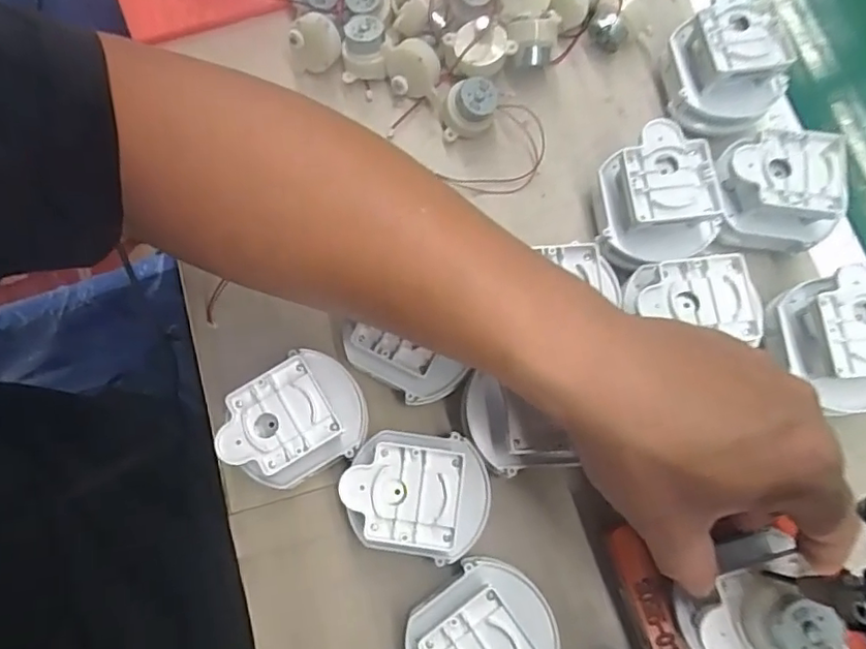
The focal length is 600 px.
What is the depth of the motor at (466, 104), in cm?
36.5
